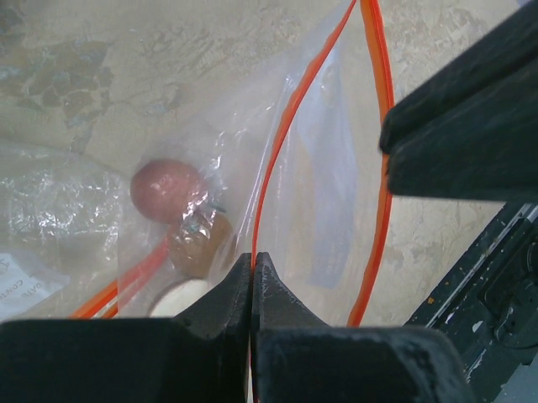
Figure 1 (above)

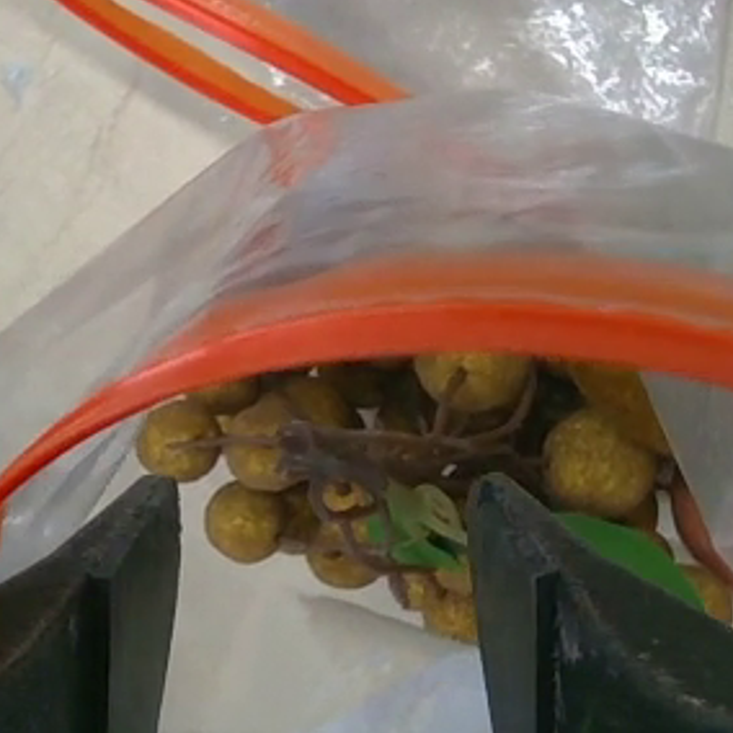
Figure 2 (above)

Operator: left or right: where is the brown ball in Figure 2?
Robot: right
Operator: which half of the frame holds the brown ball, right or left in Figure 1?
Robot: left
